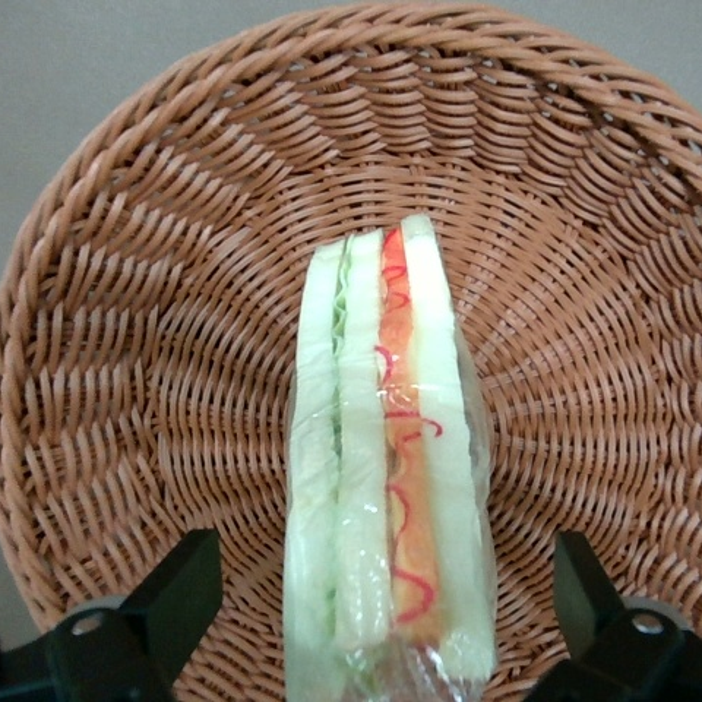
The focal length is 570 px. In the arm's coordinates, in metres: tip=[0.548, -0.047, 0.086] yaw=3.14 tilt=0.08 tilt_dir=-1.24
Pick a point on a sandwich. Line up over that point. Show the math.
Sandwich: at (388, 484)
Spot straight below the gripper: (391, 540)
Offset right in the image: about 0.002 m
Offset up in the image: about 0.024 m
Image right, in the arm's axes = (cos(yaw), sin(yaw)) = (cos(3.14), sin(3.14)) = (-1.000, 0.002)
Image up, in the arm's axes = (-sin(yaw), cos(yaw)) = (-0.002, -1.000)
Move = offset right * image right + offset up * image up = 0.002 * (-1.000, 0.002) + 0.024 * (-0.002, -1.000) = (-0.002, -0.024) m
Target = tip + move = (0.548, -0.047) + (-0.002, -0.024) = (0.546, -0.071) m
Distance to move = sqrt((-0.002)^2 + (-0.024)^2) = 0.024 m
Lined up before the move (within 0.02 m)? 0.024 >= 0.02, so no
